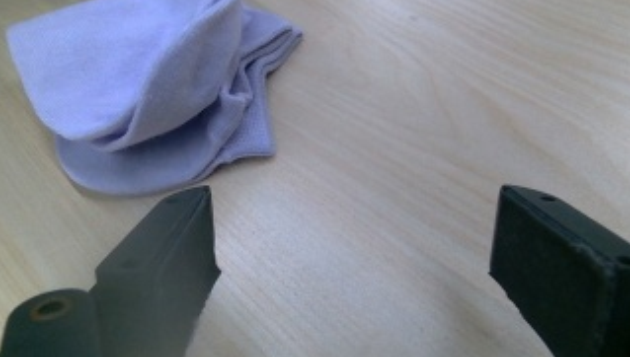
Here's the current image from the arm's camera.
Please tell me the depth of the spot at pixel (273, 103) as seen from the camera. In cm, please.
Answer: 16.4 centimetres.
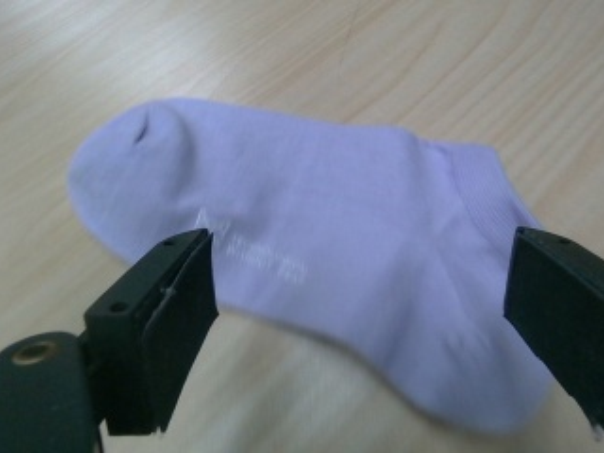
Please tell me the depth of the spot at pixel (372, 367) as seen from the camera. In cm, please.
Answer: 12.4 centimetres.
